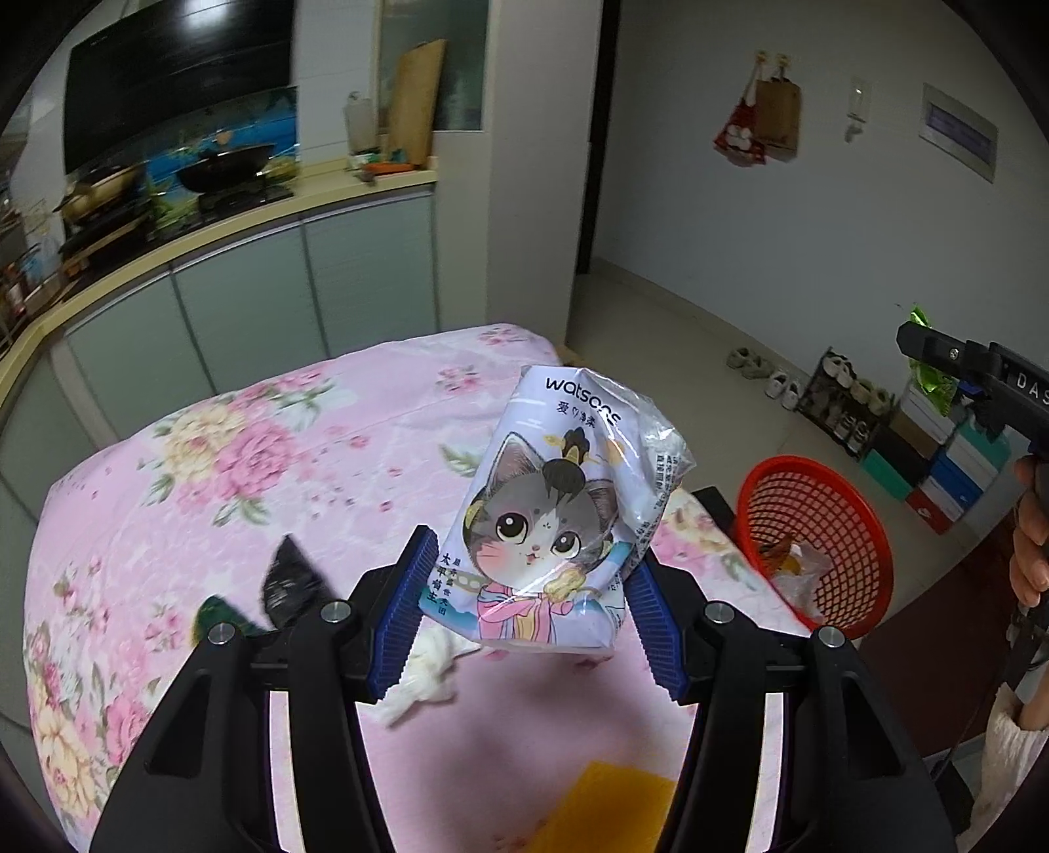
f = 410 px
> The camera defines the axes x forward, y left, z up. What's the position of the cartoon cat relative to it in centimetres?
(9.3, -0.3, -2.2)
